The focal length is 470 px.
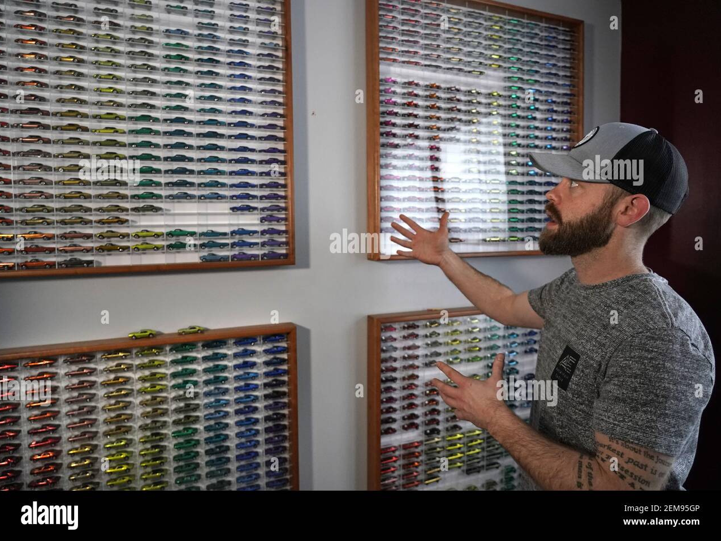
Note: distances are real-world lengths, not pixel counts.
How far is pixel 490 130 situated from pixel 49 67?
4.74 feet

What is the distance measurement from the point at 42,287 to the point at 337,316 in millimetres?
889

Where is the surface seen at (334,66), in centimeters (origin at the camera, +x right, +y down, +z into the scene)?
(-9, -69, 161)

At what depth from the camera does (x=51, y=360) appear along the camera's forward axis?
1325mm

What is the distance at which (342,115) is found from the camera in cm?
163

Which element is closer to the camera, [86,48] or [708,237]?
[86,48]

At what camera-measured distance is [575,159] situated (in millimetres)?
1191

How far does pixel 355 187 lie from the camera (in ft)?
5.45

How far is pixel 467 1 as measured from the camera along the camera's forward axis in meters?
1.72

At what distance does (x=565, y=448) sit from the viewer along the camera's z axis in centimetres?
98

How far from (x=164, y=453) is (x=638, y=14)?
246 centimetres

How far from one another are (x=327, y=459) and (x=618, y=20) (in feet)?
7.21

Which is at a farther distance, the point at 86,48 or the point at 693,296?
the point at 693,296

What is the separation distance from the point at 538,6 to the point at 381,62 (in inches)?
31.1

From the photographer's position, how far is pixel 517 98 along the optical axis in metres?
1.86

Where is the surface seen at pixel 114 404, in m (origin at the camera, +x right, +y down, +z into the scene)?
(-0.72, 0.39, 1.39)

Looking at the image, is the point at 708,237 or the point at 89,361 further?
the point at 708,237

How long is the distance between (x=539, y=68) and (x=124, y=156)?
5.18ft

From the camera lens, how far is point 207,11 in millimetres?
1443

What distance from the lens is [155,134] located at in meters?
1.40

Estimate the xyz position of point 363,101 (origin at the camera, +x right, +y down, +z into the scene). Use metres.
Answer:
(0.01, -0.59, 1.65)
